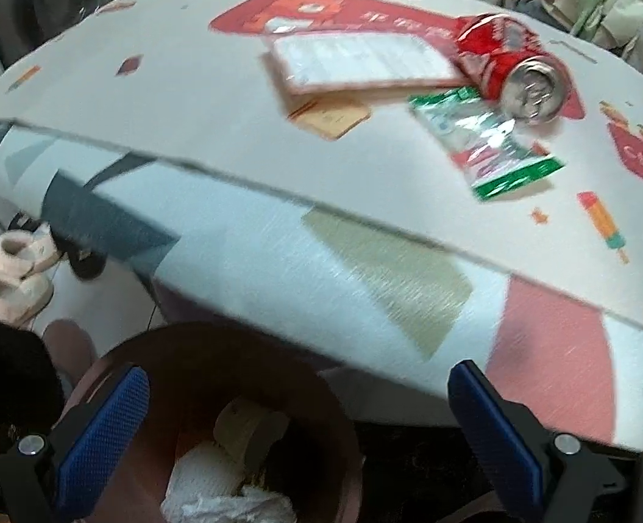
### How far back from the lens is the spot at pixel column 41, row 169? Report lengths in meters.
About 0.20 meters.

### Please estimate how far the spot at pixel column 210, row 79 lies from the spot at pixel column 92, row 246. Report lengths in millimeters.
Around 153 millimeters, point to point.

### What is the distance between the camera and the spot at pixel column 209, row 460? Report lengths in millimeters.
Estimated at 383 millimeters.

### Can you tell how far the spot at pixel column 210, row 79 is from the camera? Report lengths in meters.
Its depth is about 0.25 meters.

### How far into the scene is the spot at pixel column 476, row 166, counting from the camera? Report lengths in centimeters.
20 centimeters or so.

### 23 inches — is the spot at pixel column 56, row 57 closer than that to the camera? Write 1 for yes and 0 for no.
1

